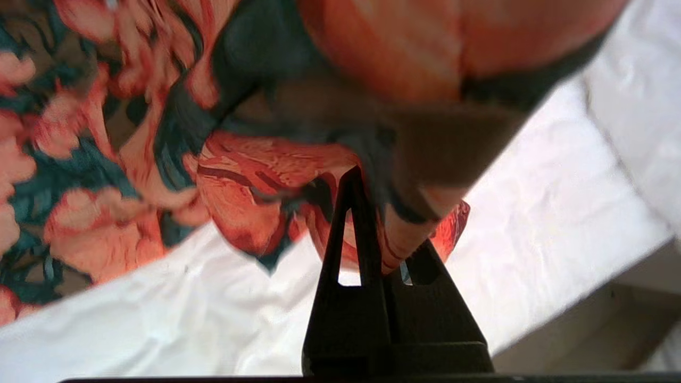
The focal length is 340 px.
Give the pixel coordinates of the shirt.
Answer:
(240, 106)

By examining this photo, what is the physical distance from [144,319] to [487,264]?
477mm

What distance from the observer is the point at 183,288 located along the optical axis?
14.99 inches

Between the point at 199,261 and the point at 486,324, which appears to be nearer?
the point at 199,261

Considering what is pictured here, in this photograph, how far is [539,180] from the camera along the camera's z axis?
588 millimetres

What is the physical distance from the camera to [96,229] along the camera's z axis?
33.8cm

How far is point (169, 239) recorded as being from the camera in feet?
1.226

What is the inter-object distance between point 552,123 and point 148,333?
27.58 inches

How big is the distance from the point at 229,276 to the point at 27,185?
212mm

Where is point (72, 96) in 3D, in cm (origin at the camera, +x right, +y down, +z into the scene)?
(-26.5, -9.5, 33.4)

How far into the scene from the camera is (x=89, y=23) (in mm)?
338

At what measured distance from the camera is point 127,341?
0.355 meters

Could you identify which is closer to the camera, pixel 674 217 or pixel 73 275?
pixel 73 275

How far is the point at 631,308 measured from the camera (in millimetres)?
1371

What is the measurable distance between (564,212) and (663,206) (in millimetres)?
263

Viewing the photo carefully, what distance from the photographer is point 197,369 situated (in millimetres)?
376

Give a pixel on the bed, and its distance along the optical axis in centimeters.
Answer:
(532, 213), 57.7 centimeters

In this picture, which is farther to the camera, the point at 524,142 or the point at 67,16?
the point at 524,142

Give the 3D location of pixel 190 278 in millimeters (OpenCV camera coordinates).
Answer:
(-170, 98, 384)
